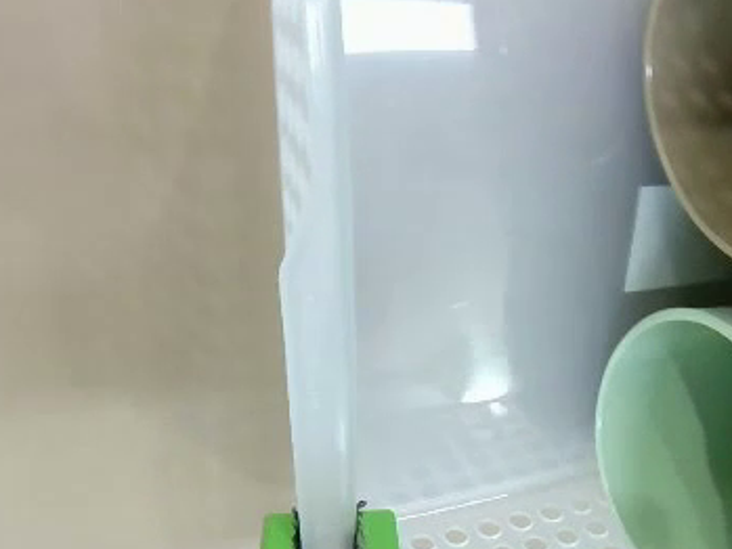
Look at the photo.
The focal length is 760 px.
Query: For the mint cup seen at (697, 453) and the thin basket wall seen at (311, 158), whose distance to the camera is larger? Reply in plain English.
Result: The mint cup.
Query: How much distance separates the camera from the spot at pixel (642, 415)? Reply in plain English.
Result: 22.8 cm from the camera.
Query: Let me know the depth of the spot at pixel (55, 390). Reply in plain English.
Result: Roughly 20.4 cm from the viewpoint.
Query: What distance is there between the spot at pixel (170, 174) and the mint cup seen at (697, 453)? Reply in plain English.
Result: Roughly 17.9 cm in a straight line.
